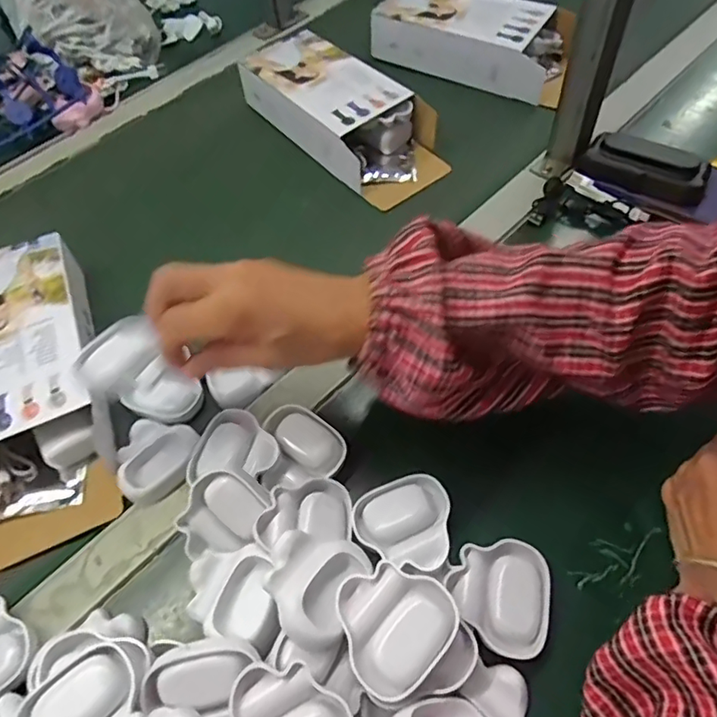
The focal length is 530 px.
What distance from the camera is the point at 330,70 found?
0.575 metres

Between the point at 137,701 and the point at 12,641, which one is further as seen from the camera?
the point at 12,641

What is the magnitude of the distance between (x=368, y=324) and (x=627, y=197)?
33.5cm

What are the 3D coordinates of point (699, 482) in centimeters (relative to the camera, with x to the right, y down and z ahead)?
(19.8, 7.2, 31.0)

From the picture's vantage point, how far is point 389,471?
0.428 meters

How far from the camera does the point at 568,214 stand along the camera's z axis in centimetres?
50.1

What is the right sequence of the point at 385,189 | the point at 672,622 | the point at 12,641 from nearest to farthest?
the point at 672,622
the point at 12,641
the point at 385,189

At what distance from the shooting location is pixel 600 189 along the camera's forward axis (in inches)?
19.68

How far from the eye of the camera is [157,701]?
286 mm

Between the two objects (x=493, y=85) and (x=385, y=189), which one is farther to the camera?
(x=493, y=85)

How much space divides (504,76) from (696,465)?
1.548ft

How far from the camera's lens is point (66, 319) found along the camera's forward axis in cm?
41.2

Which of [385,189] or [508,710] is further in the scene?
[385,189]

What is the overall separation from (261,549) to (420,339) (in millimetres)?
163

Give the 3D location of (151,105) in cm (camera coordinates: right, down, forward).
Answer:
(-24.9, -30.4, 64.1)

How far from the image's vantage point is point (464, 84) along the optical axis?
0.621 metres

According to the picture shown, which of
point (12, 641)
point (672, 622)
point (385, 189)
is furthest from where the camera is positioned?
point (385, 189)

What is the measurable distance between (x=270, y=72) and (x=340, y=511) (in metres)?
0.474

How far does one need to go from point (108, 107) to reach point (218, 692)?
2.111 feet

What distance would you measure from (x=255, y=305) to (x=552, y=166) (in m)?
0.374

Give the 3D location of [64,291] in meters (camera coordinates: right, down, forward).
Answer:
(-0.235, -0.053, 0.425)

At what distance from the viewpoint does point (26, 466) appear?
1.292ft

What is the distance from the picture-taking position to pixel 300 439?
0.382m
